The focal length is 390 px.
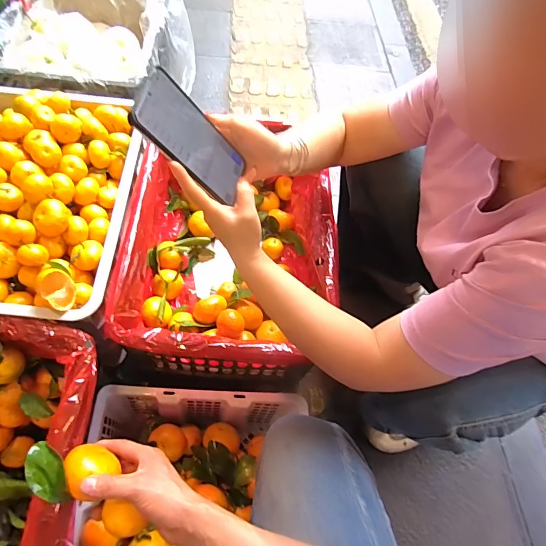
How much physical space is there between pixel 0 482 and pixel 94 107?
0.686m

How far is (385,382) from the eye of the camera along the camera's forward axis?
460 millimetres

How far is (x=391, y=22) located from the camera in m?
1.491

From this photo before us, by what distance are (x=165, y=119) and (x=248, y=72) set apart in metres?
0.983

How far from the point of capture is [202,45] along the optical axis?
126.5 cm

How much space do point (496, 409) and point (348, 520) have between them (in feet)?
0.723

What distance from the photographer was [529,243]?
1.199ft

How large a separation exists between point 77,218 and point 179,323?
241 millimetres

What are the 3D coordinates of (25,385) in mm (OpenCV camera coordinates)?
(-385, 173, 568)

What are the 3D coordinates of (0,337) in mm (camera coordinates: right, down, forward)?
(-381, 90, 507)

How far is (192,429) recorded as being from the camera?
700mm

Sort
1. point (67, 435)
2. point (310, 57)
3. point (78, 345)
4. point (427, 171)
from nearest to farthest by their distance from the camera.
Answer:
1. point (67, 435)
2. point (78, 345)
3. point (427, 171)
4. point (310, 57)

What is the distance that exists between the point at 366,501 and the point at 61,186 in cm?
61.7

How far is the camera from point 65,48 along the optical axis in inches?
31.12

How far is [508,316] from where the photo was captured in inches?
15.21

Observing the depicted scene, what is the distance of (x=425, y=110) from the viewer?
0.531m

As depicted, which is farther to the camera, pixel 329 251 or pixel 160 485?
pixel 329 251

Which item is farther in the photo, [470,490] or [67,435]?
[470,490]

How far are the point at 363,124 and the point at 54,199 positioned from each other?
0.485 meters

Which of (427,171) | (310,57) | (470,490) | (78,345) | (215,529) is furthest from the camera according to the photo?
(310,57)

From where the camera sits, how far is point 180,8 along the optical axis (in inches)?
38.12

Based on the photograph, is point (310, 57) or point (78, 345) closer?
point (78, 345)

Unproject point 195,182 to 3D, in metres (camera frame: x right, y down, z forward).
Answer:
(-0.085, -0.098, 0.409)
